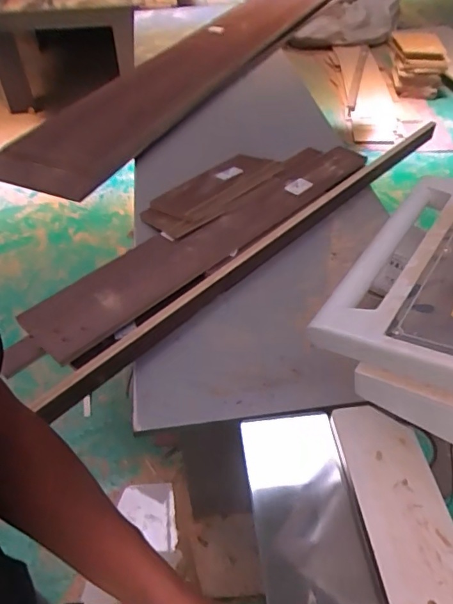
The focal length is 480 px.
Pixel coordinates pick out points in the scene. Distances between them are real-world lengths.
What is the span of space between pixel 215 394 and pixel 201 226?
1.326 ft

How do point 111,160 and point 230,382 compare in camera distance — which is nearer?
point 230,382

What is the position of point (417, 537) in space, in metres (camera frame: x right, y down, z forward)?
(0.235, 0.289, 0.587)

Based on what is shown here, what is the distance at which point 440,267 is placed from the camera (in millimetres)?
484

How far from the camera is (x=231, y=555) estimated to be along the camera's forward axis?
140.8 centimetres

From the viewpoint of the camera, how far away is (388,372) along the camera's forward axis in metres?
0.425

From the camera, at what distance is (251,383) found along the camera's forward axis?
0.801m

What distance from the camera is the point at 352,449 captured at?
672 millimetres

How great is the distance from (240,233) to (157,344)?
32.1cm

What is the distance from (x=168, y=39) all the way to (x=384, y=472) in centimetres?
203.9

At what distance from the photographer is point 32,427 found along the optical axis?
0.472 metres

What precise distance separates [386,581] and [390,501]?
95 mm

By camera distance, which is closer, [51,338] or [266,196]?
[51,338]

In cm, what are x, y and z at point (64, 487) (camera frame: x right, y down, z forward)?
(-15.8, 18.1, 46.6)

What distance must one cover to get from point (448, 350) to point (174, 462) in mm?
1354

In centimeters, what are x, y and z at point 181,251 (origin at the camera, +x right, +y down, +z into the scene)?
(-9.2, -10.4, 97.5)

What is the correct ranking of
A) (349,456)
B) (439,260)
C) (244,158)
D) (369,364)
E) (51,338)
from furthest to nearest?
(244,158), (51,338), (349,456), (439,260), (369,364)

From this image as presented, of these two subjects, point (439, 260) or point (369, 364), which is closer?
point (369, 364)

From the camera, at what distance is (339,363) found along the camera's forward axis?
2.692 feet

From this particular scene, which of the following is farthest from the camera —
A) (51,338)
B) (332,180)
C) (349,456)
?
(332,180)

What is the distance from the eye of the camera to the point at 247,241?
3.333 feet

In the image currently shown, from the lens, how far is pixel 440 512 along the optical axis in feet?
1.970

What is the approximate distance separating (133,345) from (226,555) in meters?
0.897
